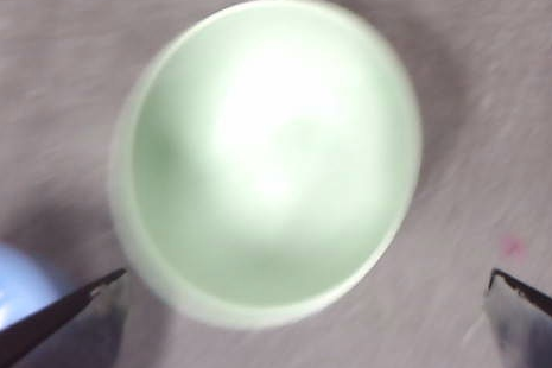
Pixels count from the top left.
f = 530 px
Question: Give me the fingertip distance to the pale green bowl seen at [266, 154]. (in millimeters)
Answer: 160 millimeters

